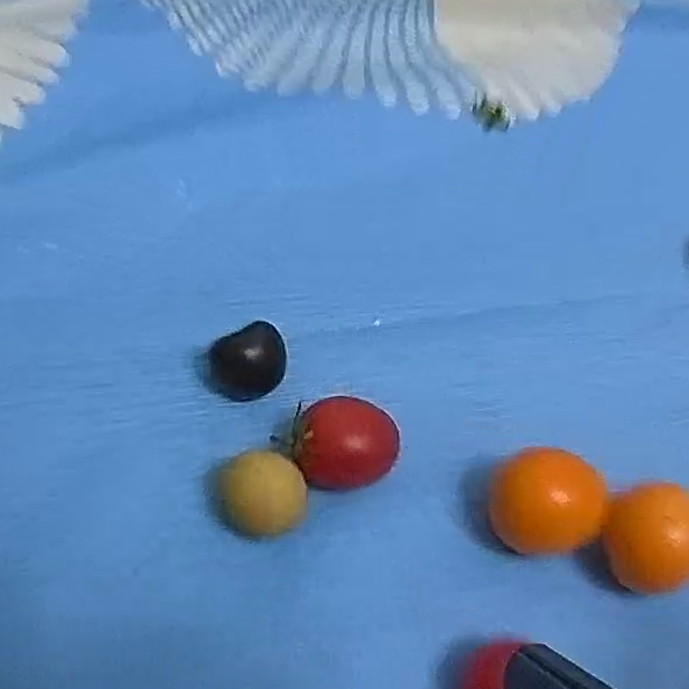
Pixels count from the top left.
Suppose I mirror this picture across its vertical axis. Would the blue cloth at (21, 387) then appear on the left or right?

right

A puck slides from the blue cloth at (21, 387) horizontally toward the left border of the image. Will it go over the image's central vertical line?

no

